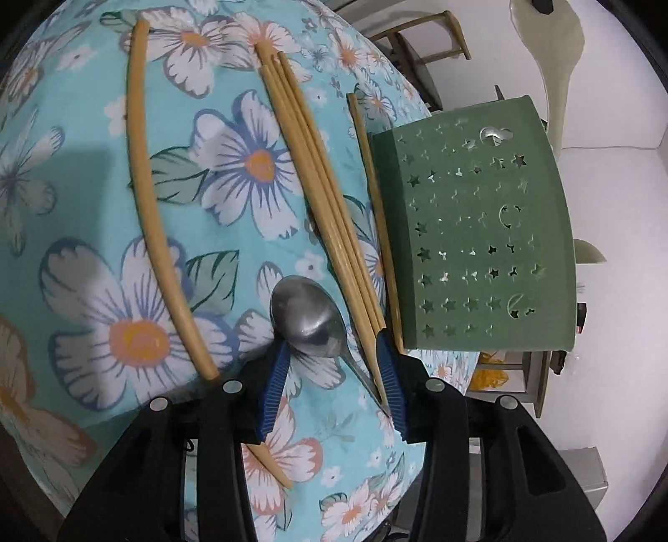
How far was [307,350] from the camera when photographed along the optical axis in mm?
112

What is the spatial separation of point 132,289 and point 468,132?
0.695 ft

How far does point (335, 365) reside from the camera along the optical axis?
0.443 ft

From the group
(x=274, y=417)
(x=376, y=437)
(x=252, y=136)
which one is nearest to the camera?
(x=274, y=417)

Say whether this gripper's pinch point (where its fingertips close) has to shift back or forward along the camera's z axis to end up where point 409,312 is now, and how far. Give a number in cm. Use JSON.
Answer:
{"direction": "forward", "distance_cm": 5.6}

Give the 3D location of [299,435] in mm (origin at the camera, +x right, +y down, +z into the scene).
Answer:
(-16, 80, 109)

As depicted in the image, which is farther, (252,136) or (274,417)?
(252,136)

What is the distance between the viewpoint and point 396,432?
190mm

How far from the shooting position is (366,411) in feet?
0.515

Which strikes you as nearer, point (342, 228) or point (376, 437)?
point (342, 228)

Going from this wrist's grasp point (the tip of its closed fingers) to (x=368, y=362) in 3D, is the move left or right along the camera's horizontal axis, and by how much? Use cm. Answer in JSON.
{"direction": "right", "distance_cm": 2.3}

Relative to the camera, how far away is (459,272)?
16.1cm

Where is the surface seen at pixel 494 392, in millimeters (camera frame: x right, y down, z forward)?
(537, 386, 657)

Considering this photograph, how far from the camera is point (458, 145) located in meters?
0.153

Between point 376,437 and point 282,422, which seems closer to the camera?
point 282,422

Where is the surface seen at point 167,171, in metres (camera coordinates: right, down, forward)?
(-0.058, -0.037, 0.071)

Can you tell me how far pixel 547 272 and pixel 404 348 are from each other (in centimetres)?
12.2

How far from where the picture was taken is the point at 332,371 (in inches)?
5.24

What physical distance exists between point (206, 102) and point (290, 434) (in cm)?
15.5

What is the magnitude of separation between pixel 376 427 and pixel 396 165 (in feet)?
0.659

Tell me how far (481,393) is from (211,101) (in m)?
0.933

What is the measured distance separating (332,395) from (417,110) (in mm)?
377

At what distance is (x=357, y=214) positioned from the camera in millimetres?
157

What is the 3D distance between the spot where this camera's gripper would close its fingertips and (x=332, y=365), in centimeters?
1.2

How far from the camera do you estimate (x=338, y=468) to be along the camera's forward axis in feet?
0.420

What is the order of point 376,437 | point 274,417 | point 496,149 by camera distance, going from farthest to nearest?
point 376,437
point 496,149
point 274,417

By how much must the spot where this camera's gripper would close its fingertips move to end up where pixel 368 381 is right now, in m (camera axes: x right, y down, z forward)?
(0.024, 0.034, 0.031)
